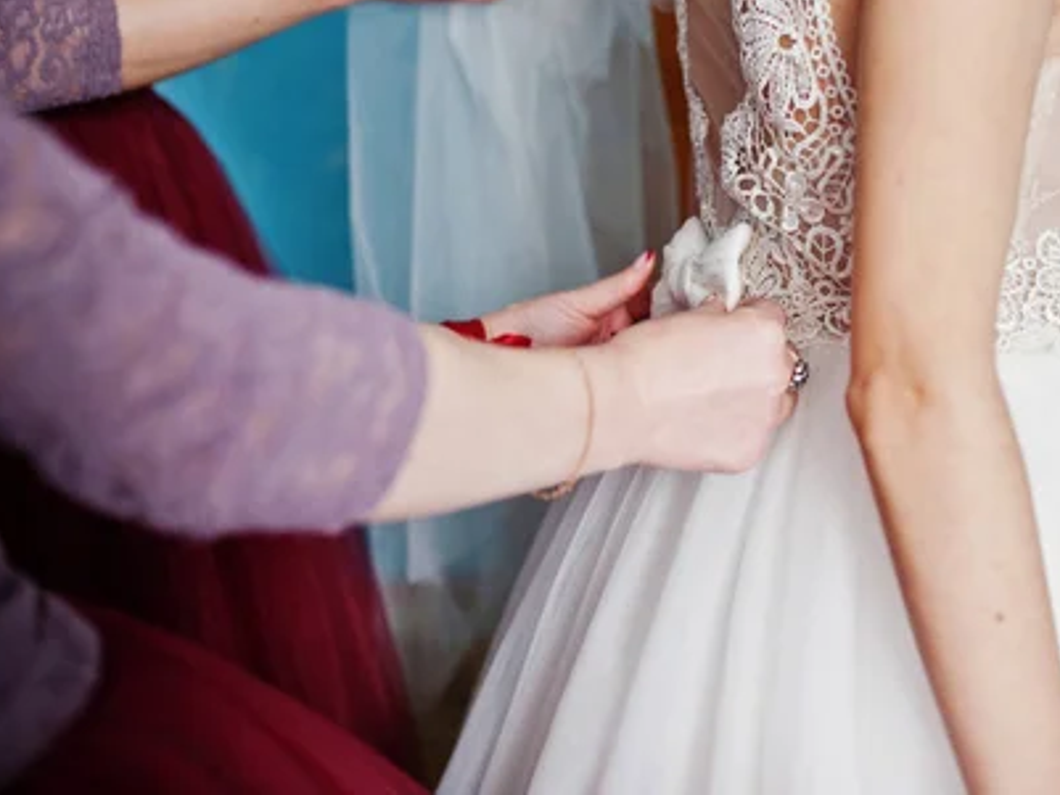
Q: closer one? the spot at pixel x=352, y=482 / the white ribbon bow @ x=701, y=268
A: spot at pixel x=352, y=482
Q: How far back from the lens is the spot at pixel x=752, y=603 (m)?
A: 0.920
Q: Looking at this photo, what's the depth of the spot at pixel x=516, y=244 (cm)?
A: 120.0
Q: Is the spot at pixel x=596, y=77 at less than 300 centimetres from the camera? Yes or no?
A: yes
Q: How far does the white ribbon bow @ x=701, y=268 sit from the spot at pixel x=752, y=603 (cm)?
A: 14.8
